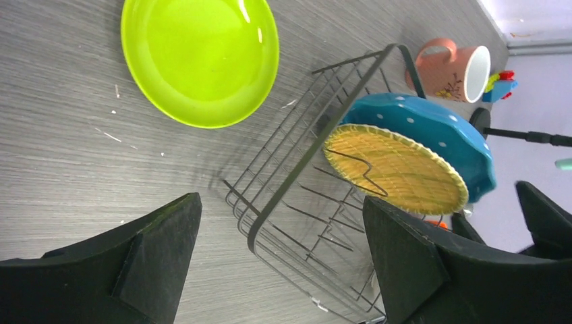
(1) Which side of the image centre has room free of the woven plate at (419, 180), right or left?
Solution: left
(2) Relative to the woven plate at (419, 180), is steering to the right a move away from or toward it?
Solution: toward
